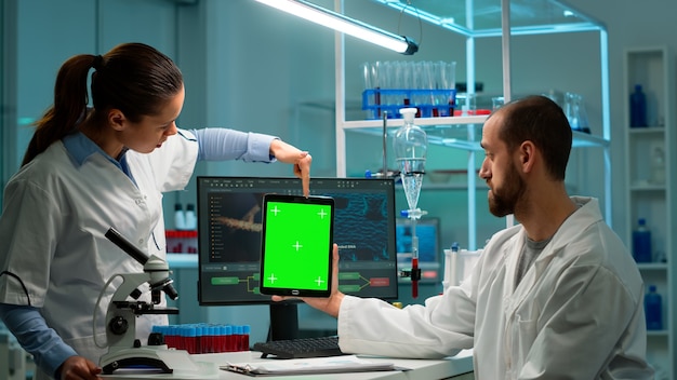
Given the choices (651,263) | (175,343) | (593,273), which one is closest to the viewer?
(593,273)

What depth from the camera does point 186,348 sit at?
2.61 m

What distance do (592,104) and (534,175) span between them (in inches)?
183

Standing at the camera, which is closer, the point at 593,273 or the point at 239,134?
the point at 593,273

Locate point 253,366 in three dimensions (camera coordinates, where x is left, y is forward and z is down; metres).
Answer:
(0.20, 2.30, 0.42)

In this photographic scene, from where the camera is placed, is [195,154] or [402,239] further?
[402,239]

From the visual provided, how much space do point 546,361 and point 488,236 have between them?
4836 millimetres

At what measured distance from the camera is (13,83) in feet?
15.6

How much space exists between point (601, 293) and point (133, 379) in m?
1.03

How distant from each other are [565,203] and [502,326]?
34 centimetres

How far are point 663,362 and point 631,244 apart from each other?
773 millimetres

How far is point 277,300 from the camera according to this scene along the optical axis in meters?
2.64

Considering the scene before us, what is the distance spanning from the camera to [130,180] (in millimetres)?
2320

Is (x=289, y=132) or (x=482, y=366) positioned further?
(x=289, y=132)

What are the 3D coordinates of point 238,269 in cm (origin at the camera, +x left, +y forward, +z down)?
(28, 276, 23)

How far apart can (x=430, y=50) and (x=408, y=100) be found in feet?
12.8

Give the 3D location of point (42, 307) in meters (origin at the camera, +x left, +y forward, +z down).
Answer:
(0.66, 2.16, 0.26)

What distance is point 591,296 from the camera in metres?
2.11

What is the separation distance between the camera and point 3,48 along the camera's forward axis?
4.74m

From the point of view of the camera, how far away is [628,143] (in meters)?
6.31

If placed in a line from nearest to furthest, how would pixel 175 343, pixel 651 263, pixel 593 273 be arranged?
pixel 593 273 → pixel 175 343 → pixel 651 263

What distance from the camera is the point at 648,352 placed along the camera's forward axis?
629 cm

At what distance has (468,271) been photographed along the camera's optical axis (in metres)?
3.07
